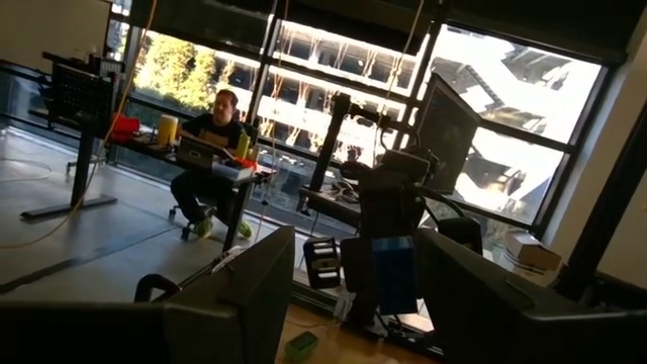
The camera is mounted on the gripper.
camera-to-spot at (428, 137) distance (m) = 1.04
camera range to the spot at (272, 124) (m) = 3.55
lens-to-spot at (142, 51) distance (m) = 3.64
the spot at (617, 93) z-depth (m) = 2.78
